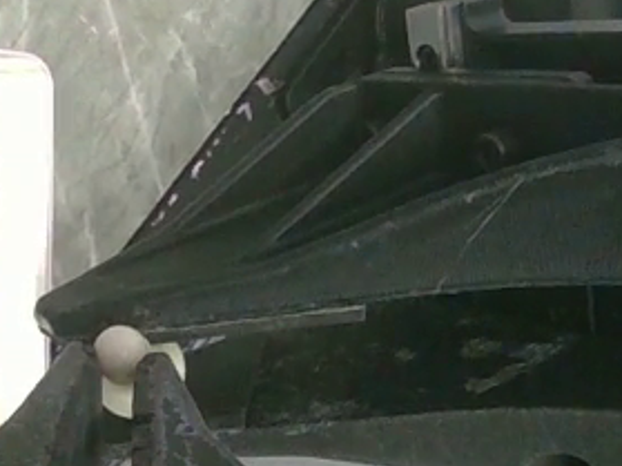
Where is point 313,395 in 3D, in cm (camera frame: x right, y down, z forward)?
(0.0, 2.6, 15.6)

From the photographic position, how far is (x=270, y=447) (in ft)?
0.51

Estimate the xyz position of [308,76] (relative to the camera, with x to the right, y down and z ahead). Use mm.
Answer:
(-3, -78, 488)

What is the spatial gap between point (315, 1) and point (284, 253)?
369mm

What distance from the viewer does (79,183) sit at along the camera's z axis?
1.316 ft

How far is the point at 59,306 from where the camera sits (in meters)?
0.16

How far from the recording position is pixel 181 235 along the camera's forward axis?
0.17 m

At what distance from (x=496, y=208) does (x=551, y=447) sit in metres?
0.04

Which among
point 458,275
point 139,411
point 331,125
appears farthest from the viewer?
point 331,125

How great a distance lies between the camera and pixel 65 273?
0.40 metres

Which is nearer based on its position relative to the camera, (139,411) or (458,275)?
(139,411)

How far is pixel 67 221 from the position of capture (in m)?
0.40

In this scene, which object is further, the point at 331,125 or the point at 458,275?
the point at 331,125

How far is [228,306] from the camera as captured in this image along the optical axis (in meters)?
0.15

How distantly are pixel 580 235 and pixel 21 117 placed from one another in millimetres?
263

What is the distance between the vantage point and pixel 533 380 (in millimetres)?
151

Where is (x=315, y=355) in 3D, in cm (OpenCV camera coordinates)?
(0.0, 2.0, 16.3)

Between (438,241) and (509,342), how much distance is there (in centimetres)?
2.6

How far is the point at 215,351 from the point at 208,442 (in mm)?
57

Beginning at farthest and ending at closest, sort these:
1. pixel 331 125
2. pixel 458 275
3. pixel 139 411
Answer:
1. pixel 331 125
2. pixel 458 275
3. pixel 139 411

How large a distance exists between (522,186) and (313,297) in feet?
0.11

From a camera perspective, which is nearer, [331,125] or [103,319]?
[103,319]

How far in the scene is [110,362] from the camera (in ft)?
0.46
